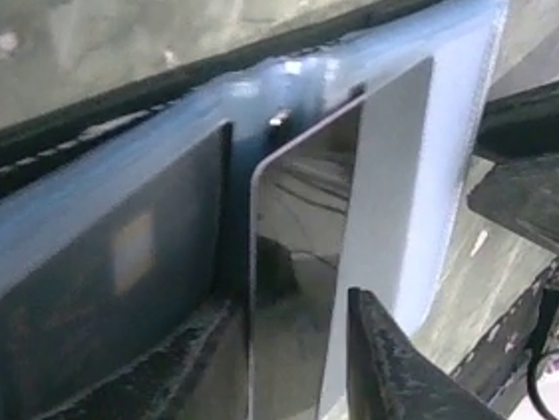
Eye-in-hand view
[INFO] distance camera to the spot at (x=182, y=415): 3.5 inches.
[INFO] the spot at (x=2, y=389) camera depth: 3.9 inches.
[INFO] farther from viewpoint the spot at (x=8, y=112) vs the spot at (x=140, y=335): The spot at (x=140, y=335).
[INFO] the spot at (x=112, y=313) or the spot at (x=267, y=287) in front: The spot at (x=112, y=313).
